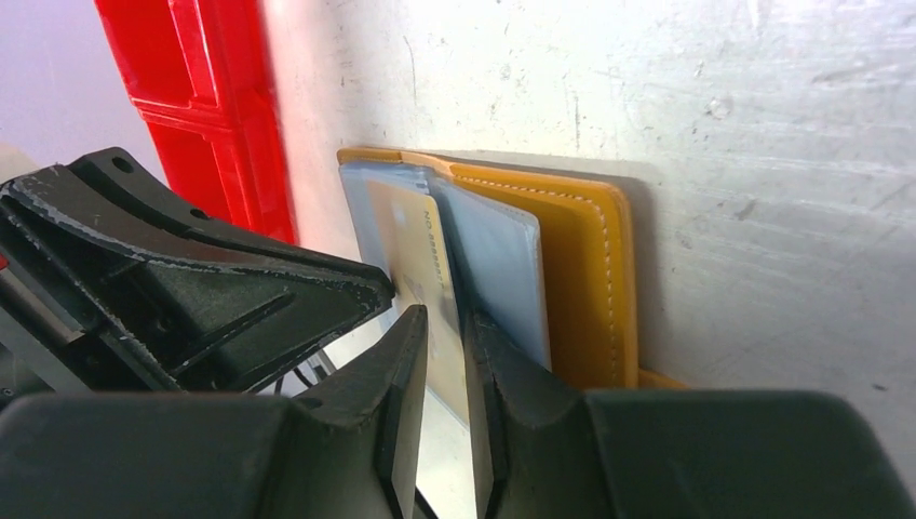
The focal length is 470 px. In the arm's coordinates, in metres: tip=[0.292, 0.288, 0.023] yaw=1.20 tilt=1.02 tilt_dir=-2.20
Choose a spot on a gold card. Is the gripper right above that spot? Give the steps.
Gold card: pixel (405, 210)
Where the gripper would land: (448, 314)
Gap right in the image ≈ -0.032 m
Gap up in the image ≈ 0.022 m
Image right, in the arm's axes = (cos(yaw), sin(yaw)) = (cos(1.20), sin(1.20)) = (0.362, 0.932)
Image up, in the arm's axes = (-sin(yaw), cos(yaw)) = (-0.932, 0.362)
Move = gap right * image right + gap up * image up = -0.032 * (0.362, 0.932) + 0.022 * (-0.932, 0.362) = (-0.032, -0.022) m
New position = tip + move = (0.292, 0.288) + (-0.032, -0.022) = (0.260, 0.266) m
Distance to move = sqrt((-0.032)^2 + (-0.022)^2) = 0.039 m
Lined up (within 0.02 m)? 0.039 >= 0.02, so no
